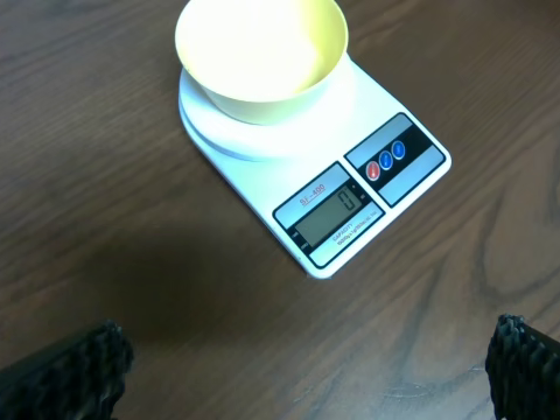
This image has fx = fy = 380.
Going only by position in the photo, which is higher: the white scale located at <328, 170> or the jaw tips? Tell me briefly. In the photo, the white scale located at <328, 170> appears higher than the jaw tips.
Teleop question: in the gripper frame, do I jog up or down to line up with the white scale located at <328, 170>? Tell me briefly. It's down.
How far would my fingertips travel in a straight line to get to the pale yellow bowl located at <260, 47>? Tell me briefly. approx 26.4 cm
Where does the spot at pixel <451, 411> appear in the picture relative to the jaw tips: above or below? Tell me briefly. The spot at pixel <451, 411> appears below the jaw tips in the picture.
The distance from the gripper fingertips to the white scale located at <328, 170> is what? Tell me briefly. approx 20.6 cm
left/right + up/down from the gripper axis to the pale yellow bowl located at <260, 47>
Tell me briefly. The gripper should go 4.1 cm left and 5.7 cm up.
